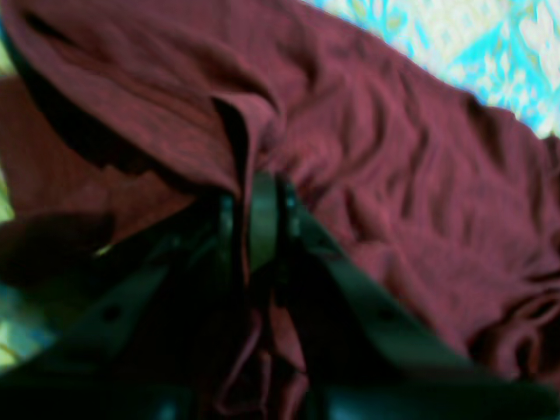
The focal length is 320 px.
**Question:** How far off is the t-shirt seen at (401, 175) from whoever took this picture?
a. 18.6 centimetres
b. 10.5 centimetres
**Answer:** a

**Question:** Estimate, in the real 3D scene, the distance from the t-shirt seen at (401, 175) to the spot at pixel (260, 244).
a. 11.9 centimetres
b. 22.7 centimetres
c. 43.5 centimetres
**Answer:** a

**Question:** Looking at this photo, would you say the spot at pixel (276, 63) is nearer to the camera than the spot at pixel (41, 192)?
a. No
b. Yes
**Answer:** a

**Question:** is the spot at pixel (260, 244) nearer to camera compared to the spot at pixel (434, 212)
a. No
b. Yes
**Answer:** b

**Question:** Q: distance between the spot at pixel (0, 170) and the spot at pixel (276, 63)?
a. 29.2 centimetres
b. 13.3 centimetres
c. 63.9 centimetres
**Answer:** b

